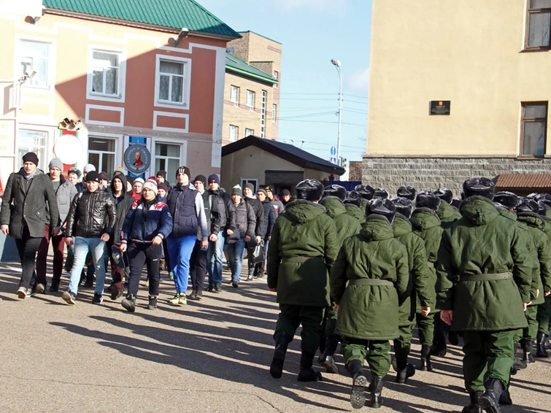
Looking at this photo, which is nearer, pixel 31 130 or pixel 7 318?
pixel 7 318

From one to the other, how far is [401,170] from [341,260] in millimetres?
20287

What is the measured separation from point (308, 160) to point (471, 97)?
38.4ft

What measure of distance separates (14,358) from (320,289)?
9.44ft

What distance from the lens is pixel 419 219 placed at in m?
8.89

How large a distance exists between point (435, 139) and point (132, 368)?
19.9 metres

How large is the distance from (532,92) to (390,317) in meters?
19.7

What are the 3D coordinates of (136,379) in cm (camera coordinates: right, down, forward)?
(-118, 148, 725)

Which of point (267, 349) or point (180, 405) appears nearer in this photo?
point (180, 405)

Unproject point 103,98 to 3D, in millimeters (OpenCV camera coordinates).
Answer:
(-6204, -3878, 30796)

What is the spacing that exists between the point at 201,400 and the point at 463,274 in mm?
2251

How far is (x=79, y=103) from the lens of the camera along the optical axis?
100.0ft

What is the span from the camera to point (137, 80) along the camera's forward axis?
31.3 metres

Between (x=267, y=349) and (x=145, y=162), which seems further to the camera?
(x=145, y=162)

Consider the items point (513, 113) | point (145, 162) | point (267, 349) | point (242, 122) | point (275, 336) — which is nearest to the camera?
point (275, 336)

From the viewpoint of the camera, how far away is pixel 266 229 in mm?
17225

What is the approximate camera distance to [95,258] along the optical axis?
11807 millimetres

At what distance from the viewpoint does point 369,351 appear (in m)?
6.80

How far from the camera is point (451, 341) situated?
406 inches

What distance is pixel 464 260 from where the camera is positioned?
6492 millimetres

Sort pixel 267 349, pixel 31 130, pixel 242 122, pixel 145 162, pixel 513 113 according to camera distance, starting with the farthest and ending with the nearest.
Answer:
pixel 242 122 > pixel 31 130 > pixel 513 113 > pixel 145 162 > pixel 267 349

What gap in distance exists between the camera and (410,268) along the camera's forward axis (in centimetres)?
724

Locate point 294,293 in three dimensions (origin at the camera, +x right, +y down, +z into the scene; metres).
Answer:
(0.17, 0.79, 7.66)
